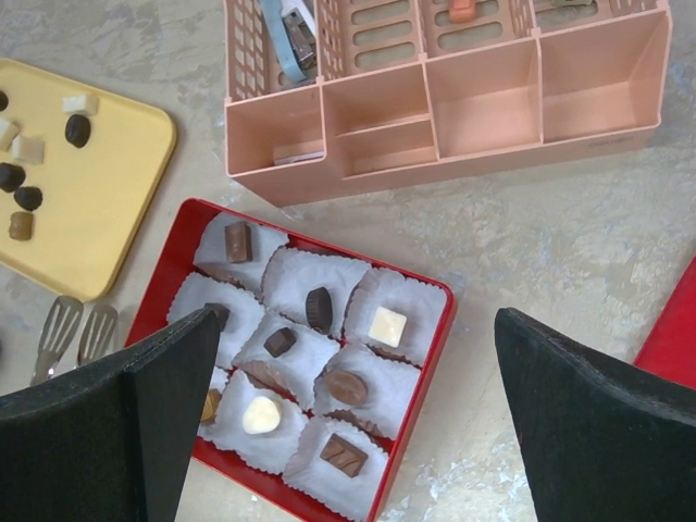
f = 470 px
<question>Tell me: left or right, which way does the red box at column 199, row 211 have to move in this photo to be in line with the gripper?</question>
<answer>Right</answer>
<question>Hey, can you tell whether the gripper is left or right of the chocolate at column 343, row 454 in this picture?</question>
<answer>Right</answer>
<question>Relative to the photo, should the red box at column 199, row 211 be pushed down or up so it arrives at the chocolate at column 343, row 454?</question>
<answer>Down</answer>
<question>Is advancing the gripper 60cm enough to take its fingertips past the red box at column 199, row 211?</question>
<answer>Yes</answer>
